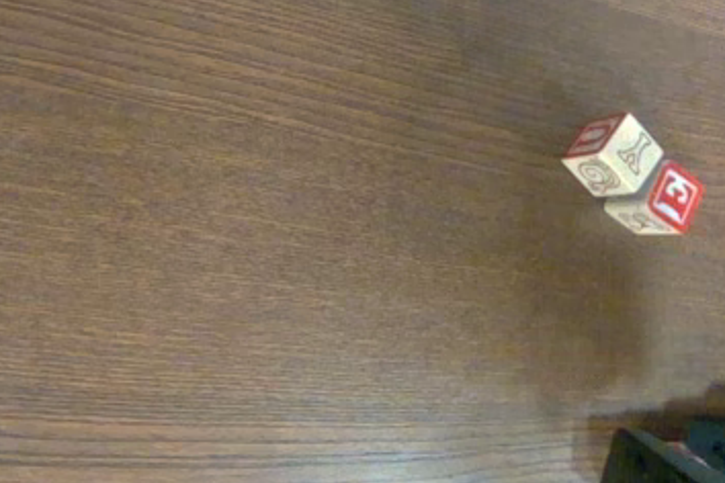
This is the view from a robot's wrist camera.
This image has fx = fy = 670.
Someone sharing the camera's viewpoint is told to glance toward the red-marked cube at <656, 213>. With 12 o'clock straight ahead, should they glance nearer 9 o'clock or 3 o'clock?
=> 3 o'clock
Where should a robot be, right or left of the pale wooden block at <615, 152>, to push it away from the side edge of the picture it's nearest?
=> right
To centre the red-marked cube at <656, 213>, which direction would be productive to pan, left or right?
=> right
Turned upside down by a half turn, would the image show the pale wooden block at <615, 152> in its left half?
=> yes
